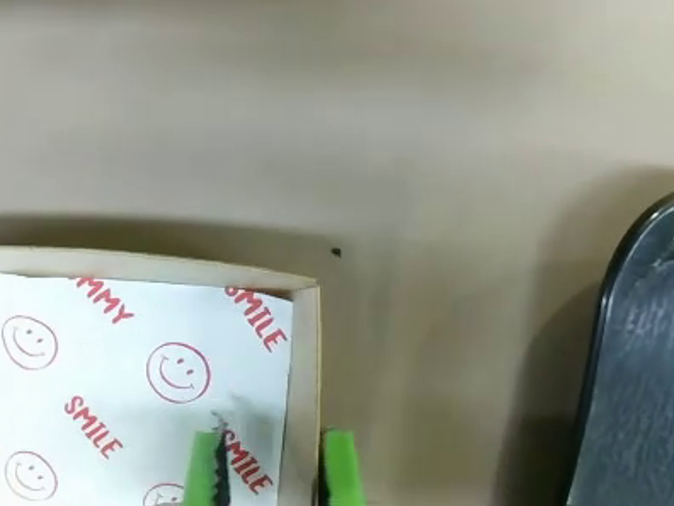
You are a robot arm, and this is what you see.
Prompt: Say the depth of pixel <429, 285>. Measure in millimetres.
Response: Roughly 162 mm.

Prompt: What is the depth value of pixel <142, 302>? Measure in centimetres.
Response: The depth is 15.2 cm.

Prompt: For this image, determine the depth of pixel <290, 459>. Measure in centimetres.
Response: Depth: 16.0 cm.

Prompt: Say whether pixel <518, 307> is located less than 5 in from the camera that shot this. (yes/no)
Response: no

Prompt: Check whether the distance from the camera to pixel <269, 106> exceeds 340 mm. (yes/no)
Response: no

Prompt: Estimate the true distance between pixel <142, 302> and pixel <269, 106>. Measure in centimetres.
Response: About 6.0 cm.

